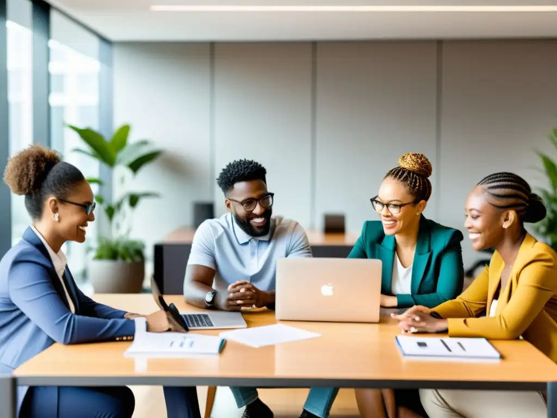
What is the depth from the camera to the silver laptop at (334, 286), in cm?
222.9
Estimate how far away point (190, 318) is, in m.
2.24
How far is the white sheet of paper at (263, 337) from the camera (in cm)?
206.0
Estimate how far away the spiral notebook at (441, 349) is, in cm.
186.8
